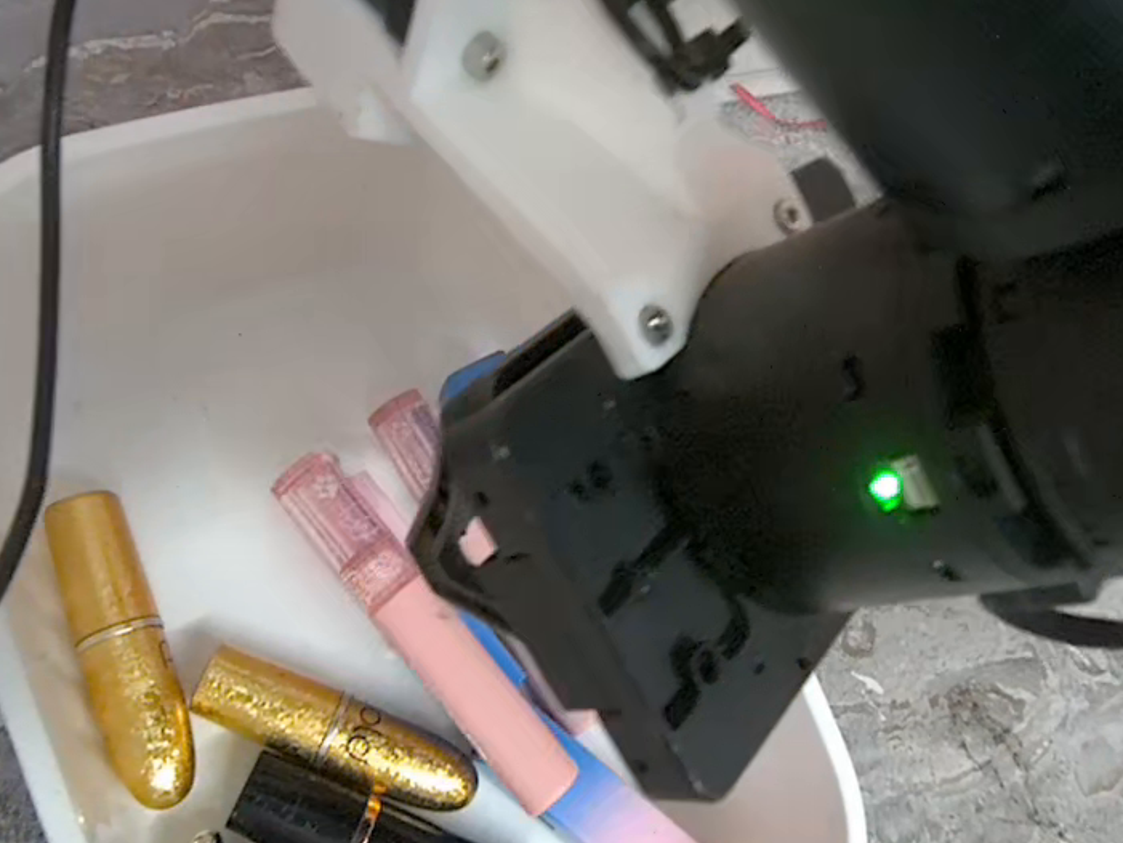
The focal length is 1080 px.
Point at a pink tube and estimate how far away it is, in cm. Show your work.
Pixel: (345, 529)
Opposite edges: (293, 465), (559, 798)
Apparent size = √((559 - 293)² + (798 - 465)²) = 426 px
Physical size ≈ 11.3 cm
Depth = focal length · physical size / apparent size = 1080 · 11.3 / 426 = 28.6 cm
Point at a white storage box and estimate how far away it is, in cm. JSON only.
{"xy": [292, 276], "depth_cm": 31.8}
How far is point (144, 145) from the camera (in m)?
0.249
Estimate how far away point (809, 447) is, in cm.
14.5
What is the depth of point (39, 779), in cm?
20.4
